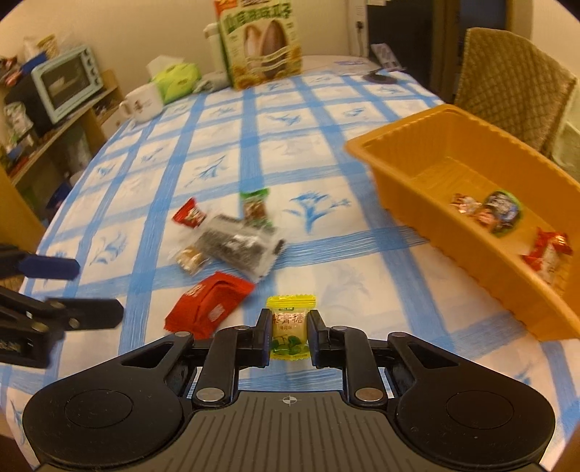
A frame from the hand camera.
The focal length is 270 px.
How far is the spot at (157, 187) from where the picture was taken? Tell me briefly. The depth of the spot at (157, 187) is 335 mm.
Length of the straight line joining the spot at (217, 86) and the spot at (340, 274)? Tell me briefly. The spot at (217, 86) and the spot at (340, 274) sit about 600 mm from each other.
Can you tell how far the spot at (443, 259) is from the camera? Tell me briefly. From the viewpoint of this photo, the spot at (443, 259) is 211 mm away.
